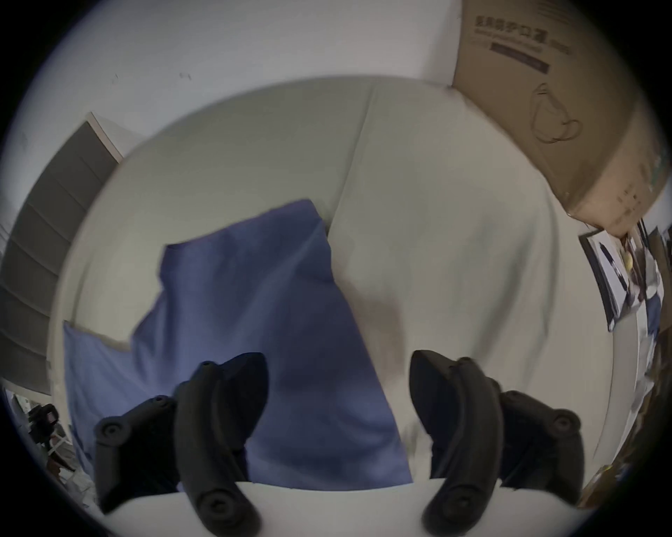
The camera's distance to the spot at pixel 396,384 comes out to 10.9 cm.
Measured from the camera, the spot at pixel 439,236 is 15.3 cm away.
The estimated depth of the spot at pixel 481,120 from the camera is 27.3 cm.
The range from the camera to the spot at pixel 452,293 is 13.1 cm.
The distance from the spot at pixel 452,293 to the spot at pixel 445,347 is 4.1 cm.
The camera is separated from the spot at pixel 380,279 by 14.0 cm.
